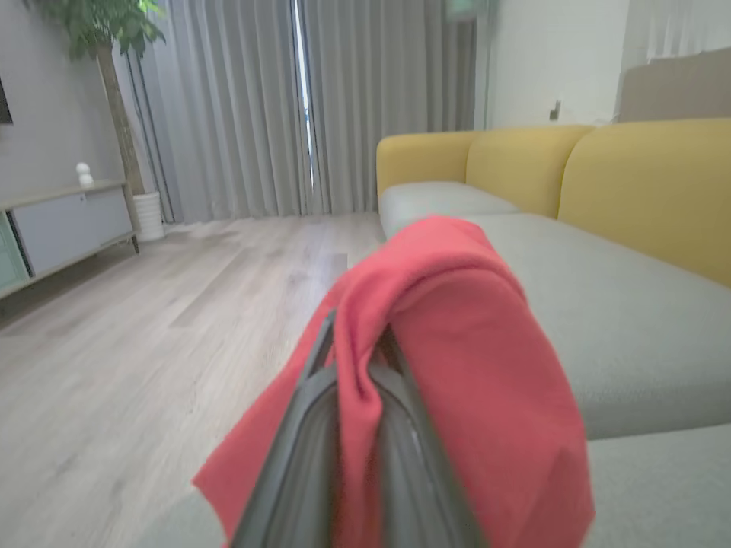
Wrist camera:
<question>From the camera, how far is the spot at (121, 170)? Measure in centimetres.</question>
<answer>Around 282.3 cm.</answer>
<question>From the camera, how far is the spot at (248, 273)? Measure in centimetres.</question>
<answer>Around 203.8 cm.</answer>
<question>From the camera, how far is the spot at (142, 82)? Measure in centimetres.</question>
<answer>Around 312.3 cm.</answer>
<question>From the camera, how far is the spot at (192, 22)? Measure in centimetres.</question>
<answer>Around 301.9 cm.</answer>
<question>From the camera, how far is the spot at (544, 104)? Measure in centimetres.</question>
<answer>Around 216.5 cm.</answer>
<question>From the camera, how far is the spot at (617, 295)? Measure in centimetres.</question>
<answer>Around 70.6 cm.</answer>
